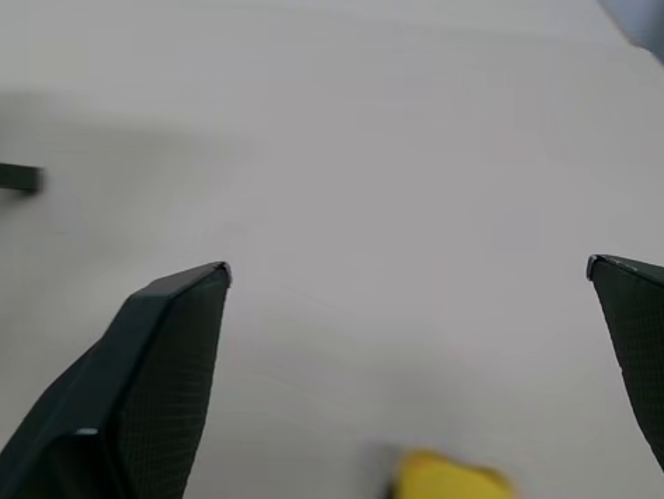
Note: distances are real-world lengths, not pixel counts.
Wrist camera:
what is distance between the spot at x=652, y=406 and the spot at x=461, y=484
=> The distance is about 86 millimetres.
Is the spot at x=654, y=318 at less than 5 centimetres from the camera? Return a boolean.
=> False
